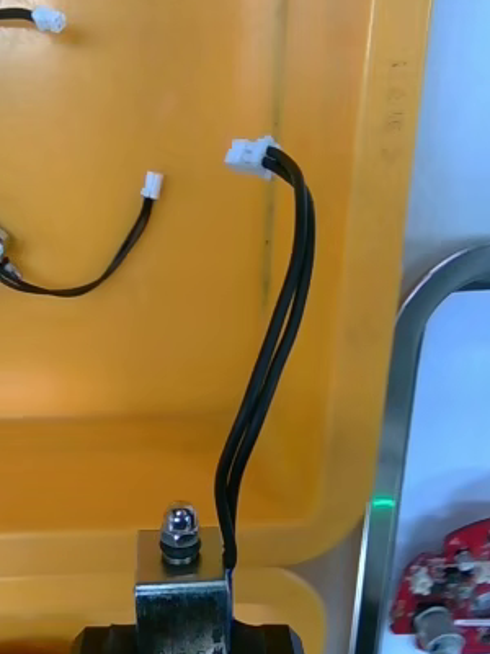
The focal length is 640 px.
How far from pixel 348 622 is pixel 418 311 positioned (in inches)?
5.92

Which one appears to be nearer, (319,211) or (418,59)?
(418,59)

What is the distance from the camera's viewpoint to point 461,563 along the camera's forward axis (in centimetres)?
27.1

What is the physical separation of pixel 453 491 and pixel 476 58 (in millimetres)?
169

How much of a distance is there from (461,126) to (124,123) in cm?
11.6

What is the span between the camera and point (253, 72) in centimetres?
21.1

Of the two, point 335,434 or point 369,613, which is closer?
point 335,434

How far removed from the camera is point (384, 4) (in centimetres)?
15.0

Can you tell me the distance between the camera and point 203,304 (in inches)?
9.18

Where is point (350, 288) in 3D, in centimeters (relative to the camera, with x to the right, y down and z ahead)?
(2.7, -1.0, 17.0)

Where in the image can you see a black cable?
(273, 327)

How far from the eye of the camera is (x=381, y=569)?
9.82 inches

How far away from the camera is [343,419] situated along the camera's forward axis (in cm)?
18.2

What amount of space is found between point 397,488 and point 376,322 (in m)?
0.092

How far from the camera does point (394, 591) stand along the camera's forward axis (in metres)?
0.287

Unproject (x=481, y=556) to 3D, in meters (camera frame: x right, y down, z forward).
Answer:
(0.099, 0.096, 0.275)

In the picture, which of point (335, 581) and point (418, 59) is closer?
point (418, 59)

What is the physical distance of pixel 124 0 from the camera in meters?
0.197
